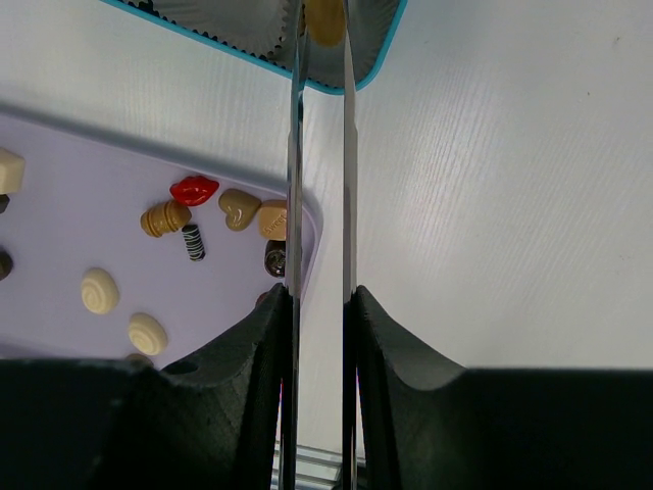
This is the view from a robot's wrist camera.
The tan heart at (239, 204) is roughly twenty-five millimetres across.
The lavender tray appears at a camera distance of two hundred ninety-three millimetres.
